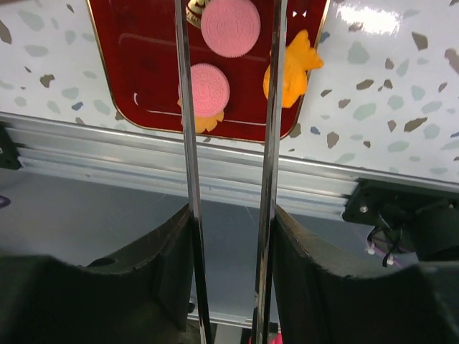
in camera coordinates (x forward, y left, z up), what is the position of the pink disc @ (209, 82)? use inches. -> (9.2, 0.8, 3.1)
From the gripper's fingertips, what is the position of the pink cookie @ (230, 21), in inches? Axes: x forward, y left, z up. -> (2.3, 0.1, 5.2)
